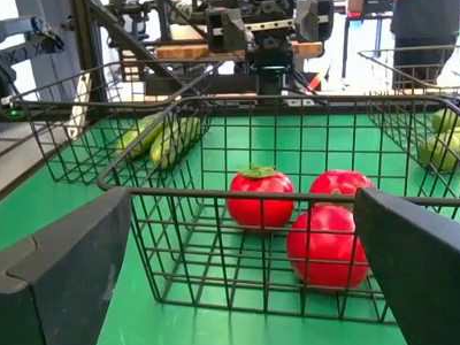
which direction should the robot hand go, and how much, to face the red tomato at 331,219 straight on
7.9 cm right and 10.3 cm down should do it.
